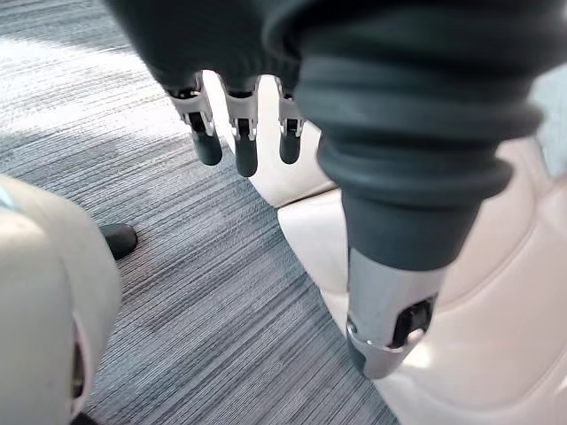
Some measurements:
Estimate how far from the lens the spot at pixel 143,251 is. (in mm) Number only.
528
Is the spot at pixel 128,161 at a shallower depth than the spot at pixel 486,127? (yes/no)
No
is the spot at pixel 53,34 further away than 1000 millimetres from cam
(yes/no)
No
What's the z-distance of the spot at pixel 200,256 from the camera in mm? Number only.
574
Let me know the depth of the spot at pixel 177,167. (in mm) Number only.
573
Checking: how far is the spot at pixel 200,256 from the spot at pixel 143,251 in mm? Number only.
109
